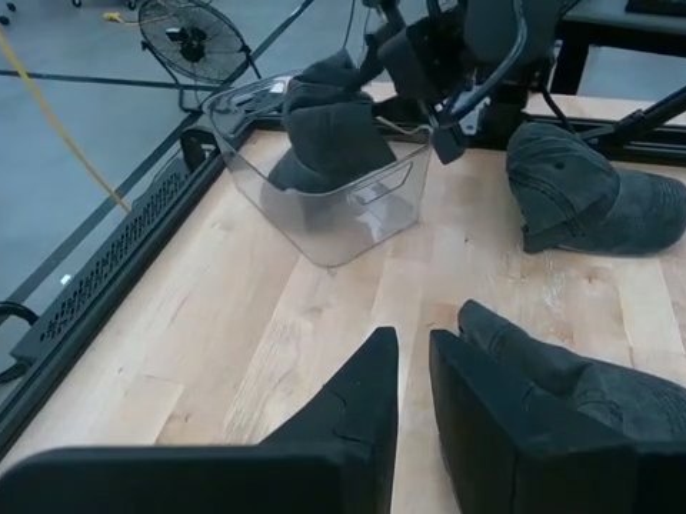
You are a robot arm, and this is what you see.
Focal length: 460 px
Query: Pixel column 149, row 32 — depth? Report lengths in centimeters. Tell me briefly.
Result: I'd say 243.0 cm.
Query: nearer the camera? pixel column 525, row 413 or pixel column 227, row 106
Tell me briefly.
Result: Closer: pixel column 525, row 413
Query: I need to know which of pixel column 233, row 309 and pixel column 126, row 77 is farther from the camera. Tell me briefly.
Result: The more distant is pixel column 126, row 77.
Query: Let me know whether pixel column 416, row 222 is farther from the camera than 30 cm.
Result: Yes
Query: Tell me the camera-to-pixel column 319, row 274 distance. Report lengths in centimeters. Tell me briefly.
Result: About 49.1 cm from the camera.
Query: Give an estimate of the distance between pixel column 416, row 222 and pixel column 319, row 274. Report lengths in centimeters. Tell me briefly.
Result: approx 13.4 cm
